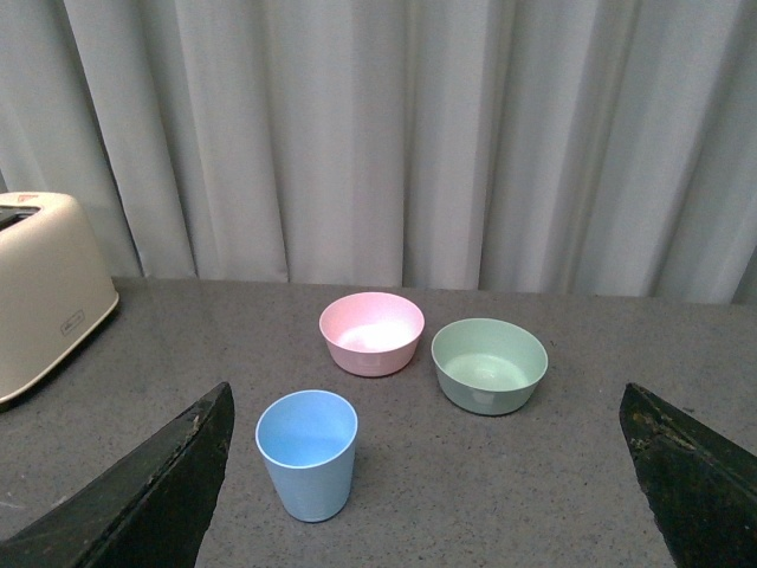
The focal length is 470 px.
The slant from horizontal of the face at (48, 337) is 88°.
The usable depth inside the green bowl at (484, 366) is 0.043 m.
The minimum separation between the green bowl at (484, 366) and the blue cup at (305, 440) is 0.119 m.
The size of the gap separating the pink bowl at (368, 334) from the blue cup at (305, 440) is 0.107 m.
